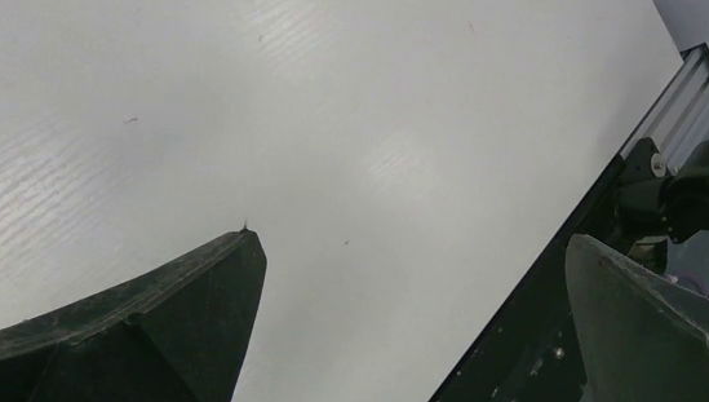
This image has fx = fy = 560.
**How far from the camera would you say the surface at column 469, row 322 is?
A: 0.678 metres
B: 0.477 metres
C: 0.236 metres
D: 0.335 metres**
B

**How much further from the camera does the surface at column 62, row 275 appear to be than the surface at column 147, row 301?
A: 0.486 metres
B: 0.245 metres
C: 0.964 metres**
B

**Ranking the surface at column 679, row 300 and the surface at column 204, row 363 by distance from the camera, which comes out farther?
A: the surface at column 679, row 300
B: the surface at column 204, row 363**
B

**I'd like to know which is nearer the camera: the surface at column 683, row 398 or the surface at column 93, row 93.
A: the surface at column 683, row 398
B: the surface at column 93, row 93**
A

